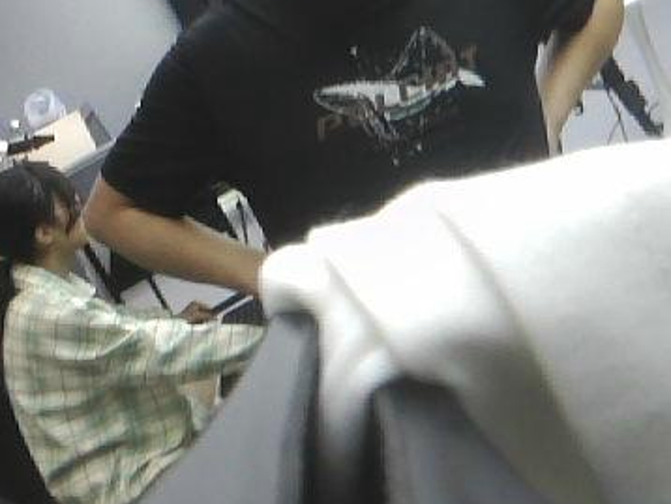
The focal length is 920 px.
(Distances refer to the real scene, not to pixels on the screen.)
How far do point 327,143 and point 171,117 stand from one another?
6.59 inches

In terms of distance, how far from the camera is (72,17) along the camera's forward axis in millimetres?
4271

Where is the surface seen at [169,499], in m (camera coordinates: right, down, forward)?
(-0.013, 0.020, 0.079)

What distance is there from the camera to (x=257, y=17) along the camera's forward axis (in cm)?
90.6

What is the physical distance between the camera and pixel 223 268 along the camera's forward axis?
1.018 meters

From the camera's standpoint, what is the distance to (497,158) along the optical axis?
37.76 inches

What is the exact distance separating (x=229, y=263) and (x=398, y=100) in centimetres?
26.3

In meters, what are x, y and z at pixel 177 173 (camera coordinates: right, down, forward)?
(-0.168, -0.083, 0.980)

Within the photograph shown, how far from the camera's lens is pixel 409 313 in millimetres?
101

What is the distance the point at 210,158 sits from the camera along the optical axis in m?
0.980

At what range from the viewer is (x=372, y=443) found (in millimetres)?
94

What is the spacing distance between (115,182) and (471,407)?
93.9 cm

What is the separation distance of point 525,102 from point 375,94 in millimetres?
166

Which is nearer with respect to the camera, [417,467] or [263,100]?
[417,467]

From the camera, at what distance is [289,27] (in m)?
0.897

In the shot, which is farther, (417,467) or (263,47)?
(263,47)

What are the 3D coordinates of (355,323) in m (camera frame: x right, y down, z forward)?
(0.002, 0.008, 0.104)

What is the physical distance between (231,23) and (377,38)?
0.150m

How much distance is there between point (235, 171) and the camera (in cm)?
97.7

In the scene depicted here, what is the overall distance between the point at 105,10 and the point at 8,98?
62.2cm
